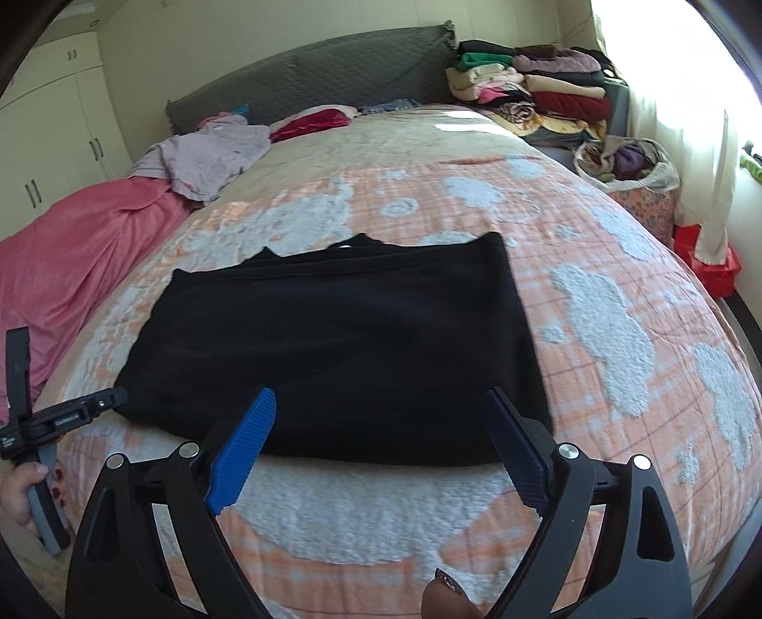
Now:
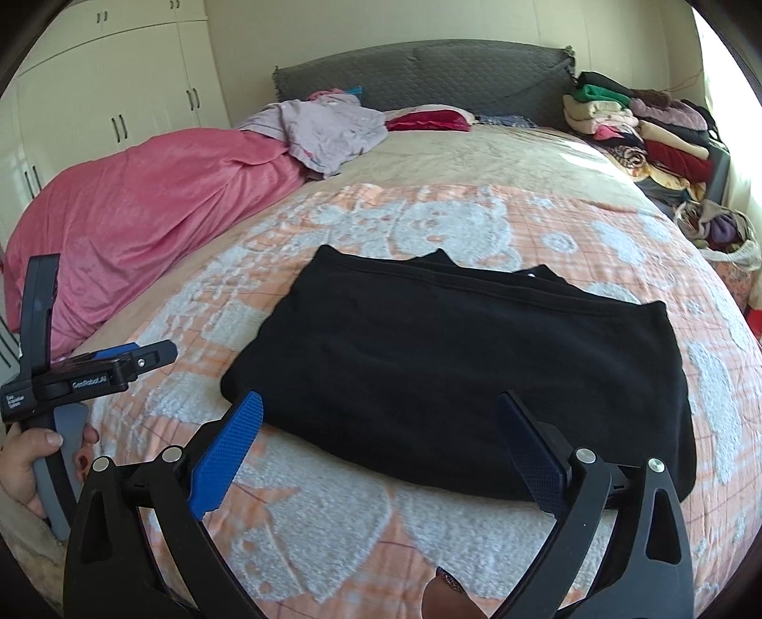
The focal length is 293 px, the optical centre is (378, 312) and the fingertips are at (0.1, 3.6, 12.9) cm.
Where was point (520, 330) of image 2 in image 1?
[321, 299]
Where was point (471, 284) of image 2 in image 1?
[285, 270]
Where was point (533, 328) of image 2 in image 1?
[335, 294]
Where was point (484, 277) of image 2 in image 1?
[297, 260]
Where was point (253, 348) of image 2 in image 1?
[128, 365]
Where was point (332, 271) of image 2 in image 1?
[183, 289]
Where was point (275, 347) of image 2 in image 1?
[149, 363]
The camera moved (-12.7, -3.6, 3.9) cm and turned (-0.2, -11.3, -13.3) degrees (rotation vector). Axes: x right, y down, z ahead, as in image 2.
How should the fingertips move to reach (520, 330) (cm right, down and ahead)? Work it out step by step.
Match in image 1: (321, 299)
Lens distortion: too large to triangulate
Estimated depth ≈ 25.0 cm
Right of the camera ≈ 13.2 cm
Down from the camera ≈ 1.7 cm
Offset = (right, down, depth) - fingertips = (13.2, 1.7, 25.0) - (0.1, 3.6, 12.9) = (13.1, -1.9, 12.1) cm
If I closed now, would that point be between the fingertips? no
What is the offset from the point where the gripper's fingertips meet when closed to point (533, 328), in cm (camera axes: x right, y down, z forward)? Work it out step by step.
Match in image 1: (335, 294)
Lens distortion: too large to triangulate
Estimated depth ≈ 24.9 cm
Right of the camera ≈ 14.6 cm
Down from the camera ≈ 1.5 cm
Offset = (right, down, depth) - fingertips = (14.6, 1.5, 24.9) - (0.1, 3.6, 12.9) = (14.5, -2.1, 12.0) cm
If I closed now, would that point be between the fingertips? no
